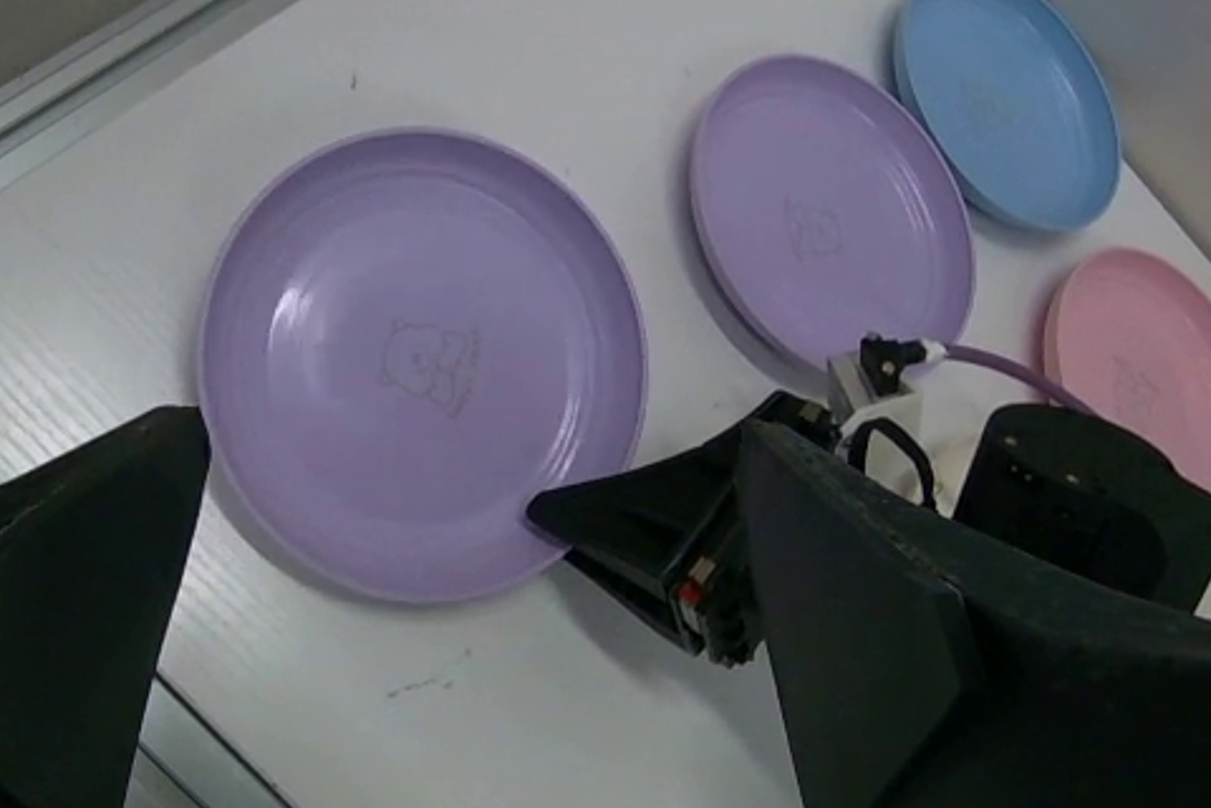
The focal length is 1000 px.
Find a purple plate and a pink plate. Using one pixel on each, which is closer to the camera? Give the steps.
Purple plate: pixel (422, 337), depth ≈ 44.9 cm
Pink plate: pixel (1141, 344), depth ≈ 65.9 cm
Compare the depths: 44.9 < 65.9
Closer: purple plate
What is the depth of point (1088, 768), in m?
0.060
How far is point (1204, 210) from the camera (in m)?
0.720
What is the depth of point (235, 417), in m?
0.405
